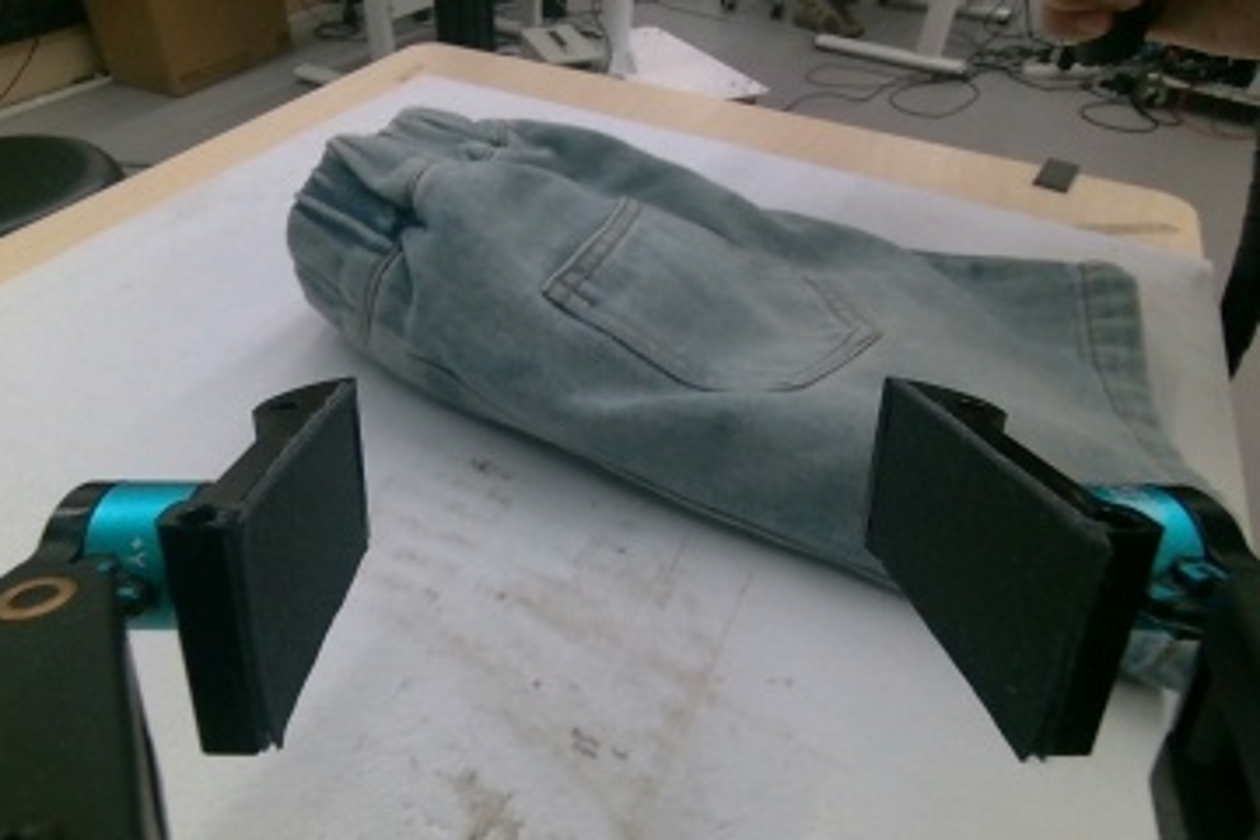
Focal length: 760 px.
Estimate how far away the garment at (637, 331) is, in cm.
26.3
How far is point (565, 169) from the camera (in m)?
0.33
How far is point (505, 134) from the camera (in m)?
0.32
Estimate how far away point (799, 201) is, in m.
0.43
